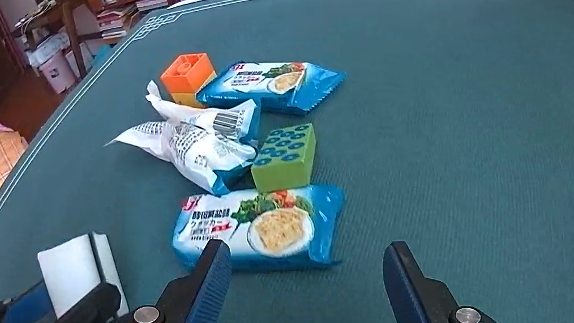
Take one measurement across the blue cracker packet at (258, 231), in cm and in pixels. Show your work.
True size ≈ 4.3 cm
Edge pixels: (256, 190), (261, 270)
Size in pixels = √((261 - 256)² + (270 - 190)²) = 80 px
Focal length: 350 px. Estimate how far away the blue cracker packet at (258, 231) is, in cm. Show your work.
Depth = focal length · true size / size in pixels = 350 · 4.3 / 80 = 18.8 cm
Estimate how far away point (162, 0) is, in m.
1.532
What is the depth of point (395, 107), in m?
0.239
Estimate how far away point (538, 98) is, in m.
0.210
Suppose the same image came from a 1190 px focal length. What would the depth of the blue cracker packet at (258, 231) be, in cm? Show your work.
Depth = focal length · true size / size in pixels = 1190 · 4.3 / 80 = 64.0 cm
